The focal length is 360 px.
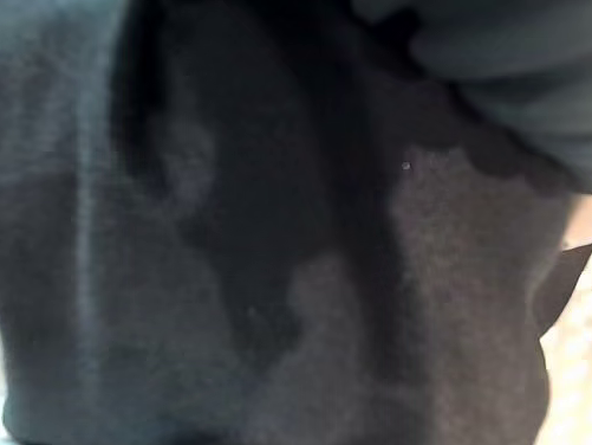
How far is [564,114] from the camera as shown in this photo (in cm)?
5.0

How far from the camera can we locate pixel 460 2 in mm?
44

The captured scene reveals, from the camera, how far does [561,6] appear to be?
3.9cm

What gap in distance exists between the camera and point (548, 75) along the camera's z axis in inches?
1.82

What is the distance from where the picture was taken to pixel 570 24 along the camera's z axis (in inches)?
1.56

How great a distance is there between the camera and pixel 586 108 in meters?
0.048
